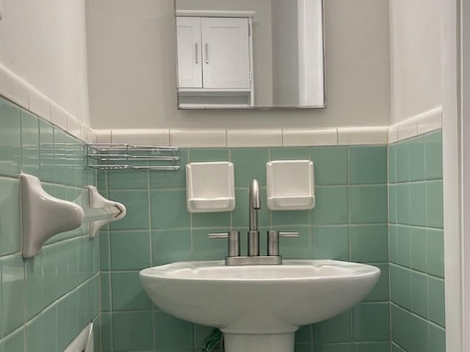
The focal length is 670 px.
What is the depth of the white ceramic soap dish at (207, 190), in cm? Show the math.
Edge pixels: (210, 161), (210, 213)
Actual size ≈ 15.1 cm
Apparent size = 213 - 161 = 52 px
Depth = focal length · actual size / apparent size = 670 · 15.1 / 52 = 194.6 cm
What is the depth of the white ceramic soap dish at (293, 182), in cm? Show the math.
Edge pixels: (290, 160), (290, 211)
Actual size ≈ 15.1 cm
Apparent size = 211 - 160 = 51 px
Depth = focal length · actual size / apparent size = 670 · 15.1 / 51 = 198.4 cm
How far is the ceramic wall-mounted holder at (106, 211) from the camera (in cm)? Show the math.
Edge pixels: (92, 185), (92, 237)
Actual size ≈ 12.4 cm
Apparent size = 237 - 185 = 52 px
Depth = focal length · actual size / apparent size = 670 · 12.4 / 52 = 159.8 cm
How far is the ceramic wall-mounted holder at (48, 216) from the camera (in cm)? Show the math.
Edge pixels: (27, 173), (27, 259)
Actual size ≈ 14.5 cm
Apparent size = 259 - 173 = 86 px
Depth = focal length · actual size / apparent size = 670 · 14.5 / 86 = 113.0 cm
